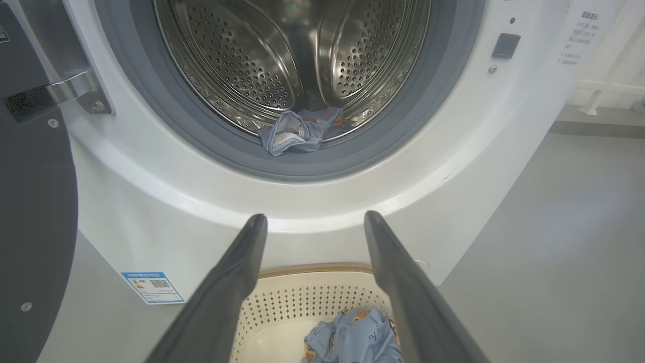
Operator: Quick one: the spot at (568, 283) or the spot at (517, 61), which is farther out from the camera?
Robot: The spot at (568, 283) is further away.
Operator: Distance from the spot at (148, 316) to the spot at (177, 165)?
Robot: My estimate is 34.7 centimetres.
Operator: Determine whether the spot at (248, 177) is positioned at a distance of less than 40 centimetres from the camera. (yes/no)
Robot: Yes
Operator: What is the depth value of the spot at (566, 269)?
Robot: 53.3 centimetres from the camera.
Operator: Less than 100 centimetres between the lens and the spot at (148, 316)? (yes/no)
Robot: Yes
